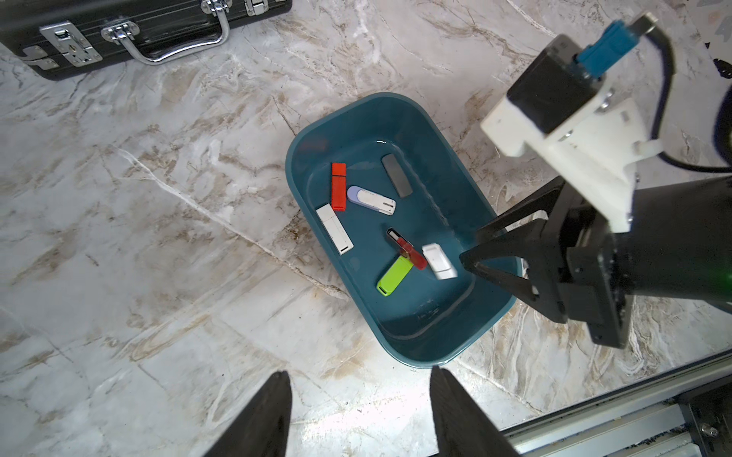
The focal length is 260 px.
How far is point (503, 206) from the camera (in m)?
0.336
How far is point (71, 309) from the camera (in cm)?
24.5
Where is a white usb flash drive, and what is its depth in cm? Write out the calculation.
Position in the image: (326, 214)
Opposite edges: (322, 207), (347, 251)
Size in the image = √((347 - 322)² + (251 - 207)²) = 51 px
Physical size ≈ 5.5 cm
Depth = focal length × physical size / size in the image = 260 × 5.5 / 51 = 28.0 cm
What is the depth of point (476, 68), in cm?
37.7
